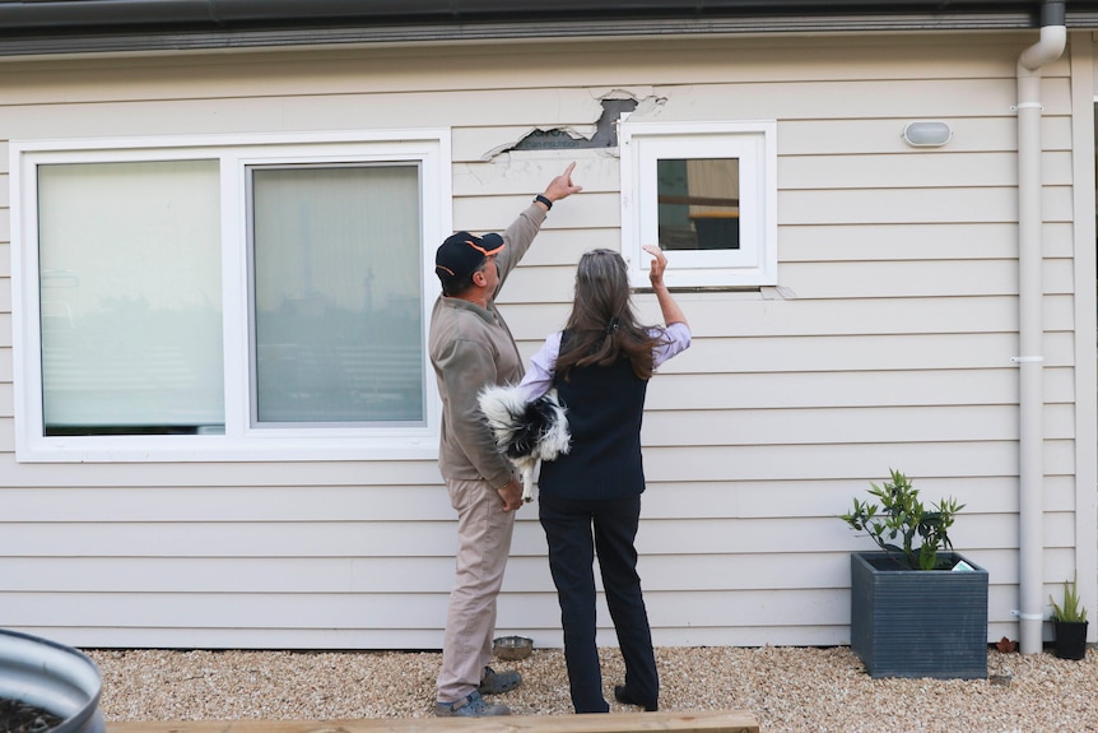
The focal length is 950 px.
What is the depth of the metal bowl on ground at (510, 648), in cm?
386.3
